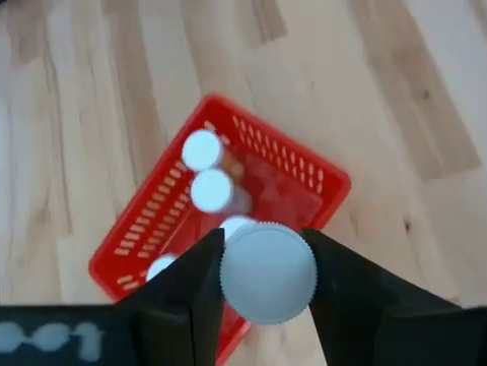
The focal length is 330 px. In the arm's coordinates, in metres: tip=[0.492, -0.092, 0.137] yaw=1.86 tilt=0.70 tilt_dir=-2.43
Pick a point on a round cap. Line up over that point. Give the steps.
Round cap: at (269, 272)
Spot straight below the gripper: (267, 244)
Gap right in the image ≈ 0.005 m
Gap up in the image ≈ -0.010 m
Image right, in the arm's axes = (cos(yaw), sin(yaw)) = (cos(1.86), sin(1.86)) = (-0.285, 0.958)
Image up, in the arm's axes = (-sin(yaw), cos(yaw)) = (-0.958, -0.285)
Move = gap right × image right + gap up × image up = 0.005 × (-0.285, 0.958) + (-0.010) × (-0.958, -0.285) = (0.008, 0.008) m
Target = tip + move = (0.492, -0.092) + (0.008, 0.008) = (0.500, -0.084) m
Distance to move = √(0.008² + 0.008²) = 0.011 m
Lined up already (within 0.02 m)? 0.011 < 0.02, so yes
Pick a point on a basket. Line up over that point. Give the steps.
Basket: at (296, 184)
Spot straight below the gripper: (267, 244)
Gap right in the image ≈ -0.009 m (as if seen from straight overhead; perspective puts the point's pixel right of the landing spot)
Gap up in the image ≈ 0.057 m
Image right, in the arm's axes = (cos(yaw), sin(yaw)) = (cos(1.86), sin(1.86)) = (-0.285, 0.958)
Image up, in the arm's axes = (-sin(yaw), cos(yaw)) = (-0.958, -0.285)
Move = gap right × image right + gap up × image up = -0.009 × (-0.285, 0.958) + 0.057 × (-0.958, -0.285) = (-0.052, -0.025) m
Target = tip + move = (0.492, -0.092) + (-0.052, -0.025) = (0.440, -0.117) m
Distance to move = √((-0.052)² + (-0.025)²) = 0.058 m
Lined up already (within 0.02 m)? 0.058 ≥ 0.02, so no
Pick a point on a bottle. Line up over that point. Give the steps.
Bottle: at (219, 197)
Spot straight below the gripper: (267, 244)
Gap right in the image ≈ -0.048 m
Gap up in the image ≈ 0.036 m
Image right, in the arm's axes = (cos(yaw), sin(yaw)) = (cos(1.86), sin(1.86)) = (-0.285, 0.958)
Image up, in the arm's axes = (-sin(yaw), cos(yaw)) = (-0.958, -0.285)
Move = gap right × image right + gap up × image up = -0.048 × (-0.285, 0.958) + 0.036 × (-0.958, -0.285) = (-0.021, -0.056) m
Target = tip + move = (0.492, -0.092) + (-0.021, -0.056) = (0.471, -0.148) m
Distance to move = √((-0.021)² + (-0.056)²) = 0.060 m
Lined up already (within 0.02 m)? 0.060 ≥ 0.02, so no
